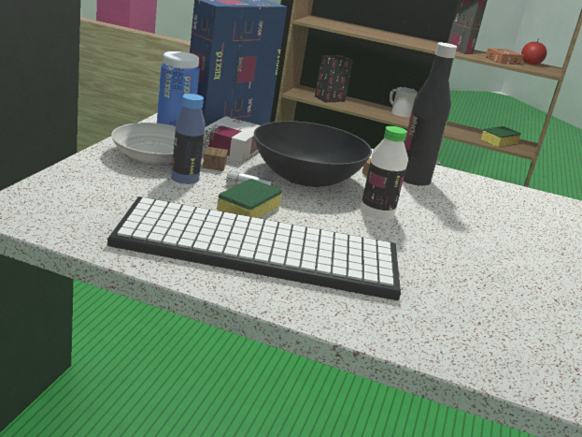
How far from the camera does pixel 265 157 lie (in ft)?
3.556

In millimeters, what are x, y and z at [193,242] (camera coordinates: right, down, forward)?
(-120, 30, 856)

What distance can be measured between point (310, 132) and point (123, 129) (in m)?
0.319

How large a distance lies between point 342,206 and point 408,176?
0.182 metres

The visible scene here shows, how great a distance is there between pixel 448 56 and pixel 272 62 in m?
0.327

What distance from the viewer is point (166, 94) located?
3.830 feet

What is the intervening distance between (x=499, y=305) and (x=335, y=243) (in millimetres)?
213

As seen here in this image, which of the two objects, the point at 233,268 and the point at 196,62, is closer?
the point at 233,268

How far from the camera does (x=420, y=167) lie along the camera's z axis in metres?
1.177

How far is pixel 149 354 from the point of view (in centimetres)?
191.0

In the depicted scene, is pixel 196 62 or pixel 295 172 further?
pixel 196 62

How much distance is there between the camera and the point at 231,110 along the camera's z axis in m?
1.257

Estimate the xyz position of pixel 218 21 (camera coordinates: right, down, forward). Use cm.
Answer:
(-12.1, -32.9, 115.4)

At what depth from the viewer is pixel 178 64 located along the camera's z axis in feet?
3.753

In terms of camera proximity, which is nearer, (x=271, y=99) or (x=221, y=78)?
(x=221, y=78)

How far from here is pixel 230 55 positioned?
1.202 metres

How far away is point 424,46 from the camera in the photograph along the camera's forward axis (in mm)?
2320
